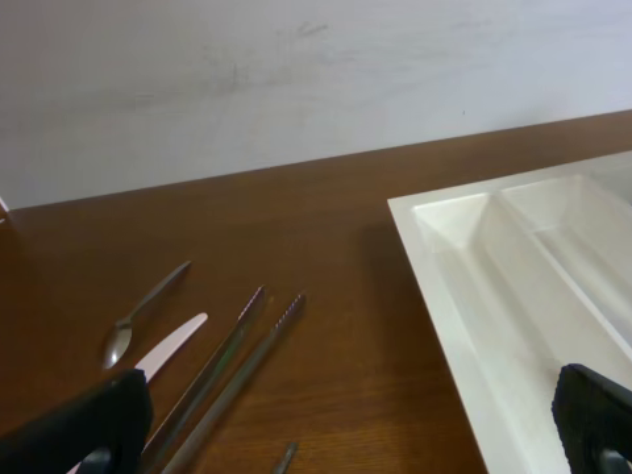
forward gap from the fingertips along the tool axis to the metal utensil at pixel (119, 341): 8.6 inches.
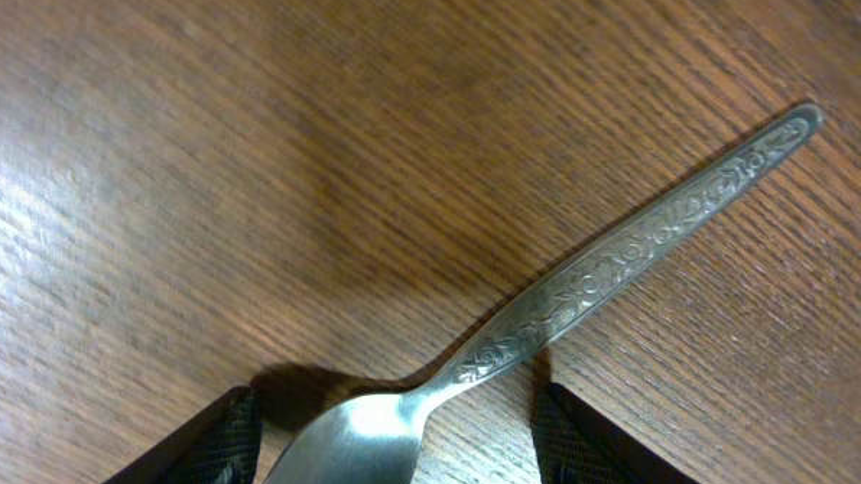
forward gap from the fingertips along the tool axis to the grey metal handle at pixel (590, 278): 0.3 inches.
